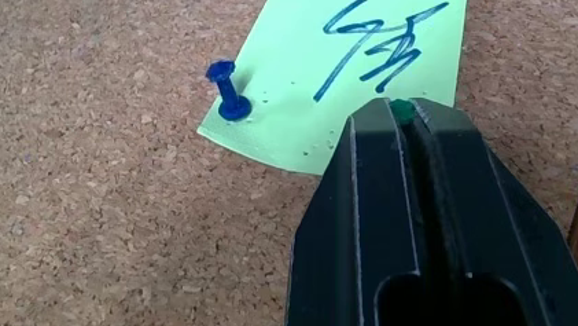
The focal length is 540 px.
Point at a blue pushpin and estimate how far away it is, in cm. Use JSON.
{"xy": [228, 92], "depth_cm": 12.0}
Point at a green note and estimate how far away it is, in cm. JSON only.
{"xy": [374, 35], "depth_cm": 13.3}
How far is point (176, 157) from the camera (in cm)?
11.8
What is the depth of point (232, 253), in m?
0.102
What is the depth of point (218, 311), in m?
0.095
